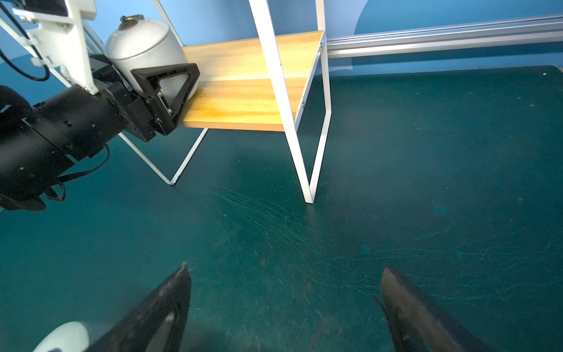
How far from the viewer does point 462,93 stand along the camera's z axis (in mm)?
413

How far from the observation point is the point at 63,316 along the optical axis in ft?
1.080

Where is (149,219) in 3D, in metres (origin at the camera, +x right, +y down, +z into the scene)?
(-0.249, 0.075, 0.398)

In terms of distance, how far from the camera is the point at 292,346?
254mm

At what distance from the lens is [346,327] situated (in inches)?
9.97

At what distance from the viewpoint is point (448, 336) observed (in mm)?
65

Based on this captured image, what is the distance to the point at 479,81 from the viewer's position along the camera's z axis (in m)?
0.422

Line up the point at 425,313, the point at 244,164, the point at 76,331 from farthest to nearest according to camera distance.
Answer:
the point at 244,164, the point at 76,331, the point at 425,313

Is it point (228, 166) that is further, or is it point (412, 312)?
point (228, 166)

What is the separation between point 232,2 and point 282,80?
430 mm

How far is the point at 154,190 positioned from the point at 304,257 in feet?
1.100

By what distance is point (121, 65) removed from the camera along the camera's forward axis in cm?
22.4

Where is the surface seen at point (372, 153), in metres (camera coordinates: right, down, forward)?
(0.166, -0.039, 0.379)

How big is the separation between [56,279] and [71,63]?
1.199 feet

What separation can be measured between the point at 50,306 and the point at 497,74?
0.905 m

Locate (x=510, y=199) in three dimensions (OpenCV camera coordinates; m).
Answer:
(0.318, 0.030, 0.291)

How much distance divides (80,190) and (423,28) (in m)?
0.815

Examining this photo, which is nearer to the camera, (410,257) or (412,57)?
(410,257)

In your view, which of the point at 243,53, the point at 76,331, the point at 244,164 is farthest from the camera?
the point at 244,164

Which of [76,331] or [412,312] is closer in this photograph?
[412,312]

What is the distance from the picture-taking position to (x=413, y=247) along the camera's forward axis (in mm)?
284

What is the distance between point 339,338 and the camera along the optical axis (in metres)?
0.249

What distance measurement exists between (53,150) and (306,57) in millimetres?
294
